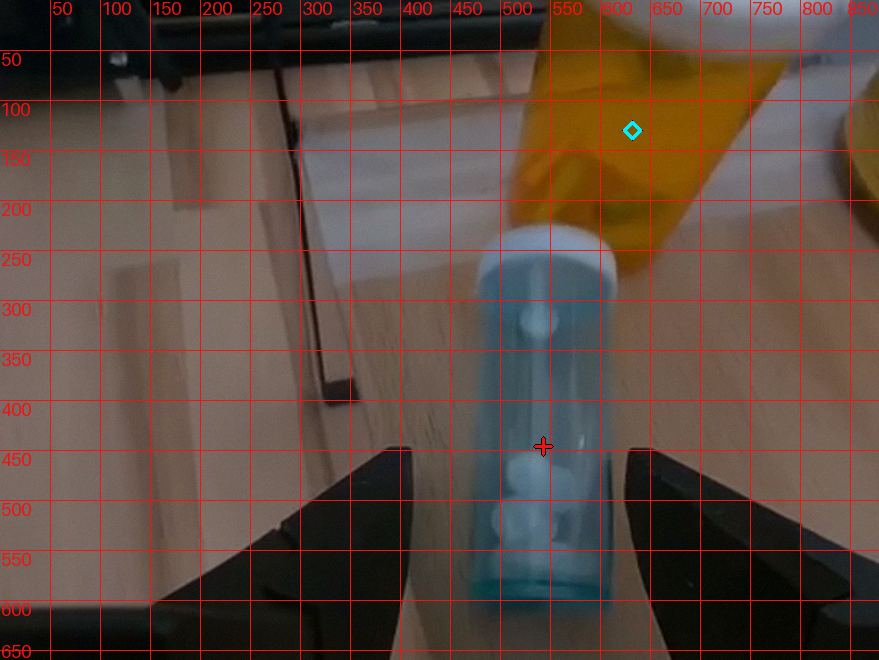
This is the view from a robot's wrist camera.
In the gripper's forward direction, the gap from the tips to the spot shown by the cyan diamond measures 1.7 centimetres.
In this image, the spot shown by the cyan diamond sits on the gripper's right.
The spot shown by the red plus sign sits 0.7 centimetres from the gripper's fingertips.
